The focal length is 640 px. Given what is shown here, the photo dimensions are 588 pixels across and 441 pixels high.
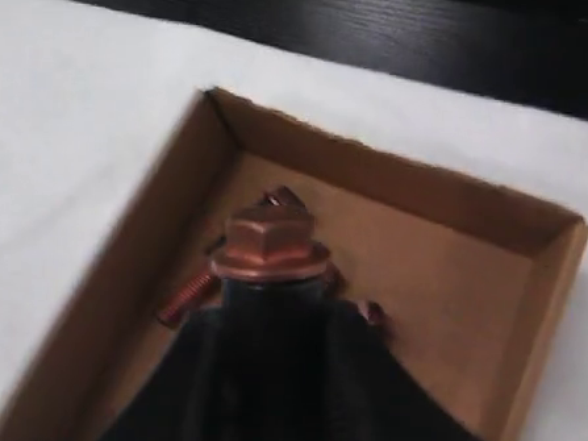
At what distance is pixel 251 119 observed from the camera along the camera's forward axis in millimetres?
242

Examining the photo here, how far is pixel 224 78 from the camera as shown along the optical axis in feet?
0.96

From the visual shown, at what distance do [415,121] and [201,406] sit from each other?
0.670 ft

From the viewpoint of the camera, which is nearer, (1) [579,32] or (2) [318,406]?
(2) [318,406]

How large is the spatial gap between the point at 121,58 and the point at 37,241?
0.313 ft

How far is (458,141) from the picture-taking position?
0.884 ft

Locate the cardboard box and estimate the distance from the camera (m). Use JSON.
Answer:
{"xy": [112, 300], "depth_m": 0.237}

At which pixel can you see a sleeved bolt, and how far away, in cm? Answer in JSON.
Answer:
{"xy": [270, 249], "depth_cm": 10.0}

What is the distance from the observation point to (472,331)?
0.24 m

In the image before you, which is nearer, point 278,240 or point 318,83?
point 278,240

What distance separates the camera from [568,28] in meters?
0.28

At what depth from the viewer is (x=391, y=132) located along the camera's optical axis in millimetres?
275

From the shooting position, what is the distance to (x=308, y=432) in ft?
0.35

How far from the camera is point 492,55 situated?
0.930ft

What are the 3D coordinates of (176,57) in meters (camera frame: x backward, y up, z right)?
(-0.301, 0.078, -0.056)

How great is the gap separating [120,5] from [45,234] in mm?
121

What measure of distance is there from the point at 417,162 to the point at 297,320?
0.432ft

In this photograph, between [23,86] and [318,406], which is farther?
[23,86]

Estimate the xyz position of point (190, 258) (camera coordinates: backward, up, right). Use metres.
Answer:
(-0.262, -0.015, -0.042)
